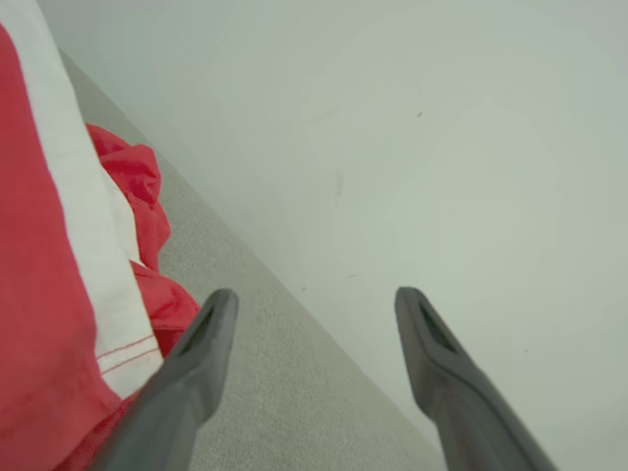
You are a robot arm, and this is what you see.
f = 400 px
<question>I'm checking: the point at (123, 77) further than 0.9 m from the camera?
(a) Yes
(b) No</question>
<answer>(b) No</answer>
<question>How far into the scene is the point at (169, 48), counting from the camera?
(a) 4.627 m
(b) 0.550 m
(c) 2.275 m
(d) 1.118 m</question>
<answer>(b) 0.550 m</answer>
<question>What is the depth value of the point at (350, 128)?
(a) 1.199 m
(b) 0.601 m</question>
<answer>(b) 0.601 m</answer>
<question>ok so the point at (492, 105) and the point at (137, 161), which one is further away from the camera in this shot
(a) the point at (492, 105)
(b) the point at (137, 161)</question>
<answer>(a) the point at (492, 105)</answer>
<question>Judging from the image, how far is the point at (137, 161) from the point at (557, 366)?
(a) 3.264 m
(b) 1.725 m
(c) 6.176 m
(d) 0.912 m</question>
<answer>(d) 0.912 m</answer>
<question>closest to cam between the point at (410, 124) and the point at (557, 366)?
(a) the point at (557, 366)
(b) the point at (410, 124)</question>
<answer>(b) the point at (410, 124)</answer>
